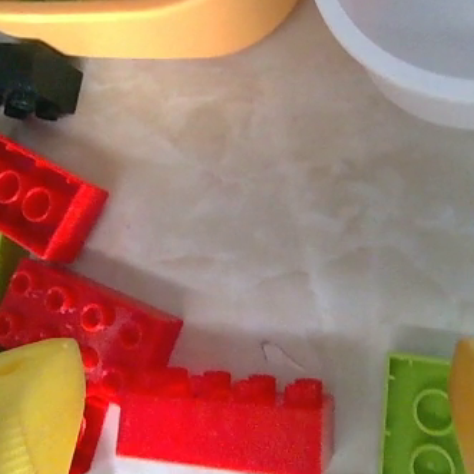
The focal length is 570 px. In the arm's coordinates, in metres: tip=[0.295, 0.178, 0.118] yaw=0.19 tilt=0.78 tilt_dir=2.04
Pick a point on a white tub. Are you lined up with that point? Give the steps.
White tub: at (450, 36)
Where the gripper would land if lowered straight down: (348, 345)
Gap right in the picture ≈ 0.044 m
Gap up in the picture ≈ 0.110 m
Picture right, in the arm's axes = (cos(yaw), sin(yaw)) = (cos(0.19), sin(0.19)) = (0.982, 0.189)
Picture up, in the arm's axes = (-sin(yaw), cos(yaw)) = (-0.189, 0.982)
Move = gap right × picture right + gap up × picture up = 0.044 × (0.982, 0.189) + 0.110 × (-0.189, 0.982) = (0.022, 0.116) m
Target = tip + move = (0.295, 0.178) + (0.022, 0.116) = (0.317, 0.294) m
Distance to move = √(0.022² + 0.116²) = 0.118 m
Lined up (within 0.02 m)? 0.118 ≥ 0.02, so no
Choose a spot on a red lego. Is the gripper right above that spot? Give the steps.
Red lego: at (222, 426)
Where the gripper would land if lowered straight down: (348, 345)
Gap right in the picture ≈ -0.035 m
Gap up in the picture ≈ -0.022 m
Picture right, in the arm's axes = (cos(yaw), sin(yaw)) = (cos(0.19), sin(0.19)) = (0.982, 0.189)
Picture up, in the arm's axes = (-sin(yaw), cos(yaw)) = (-0.189, 0.982)
Move = gap right × picture right + gap up × picture up = -0.035 × (0.982, 0.189) + (-0.022) × (-0.189, 0.982) = (-0.030, -0.028) m
Target = tip + move = (0.295, 0.178) + (-0.030, -0.028) = (0.265, 0.150) m
Distance to move = √((-0.030)² + (-0.028)²) = 0.041 m
Lined up (within 0.02 m)? 0.041 ≥ 0.02, so no
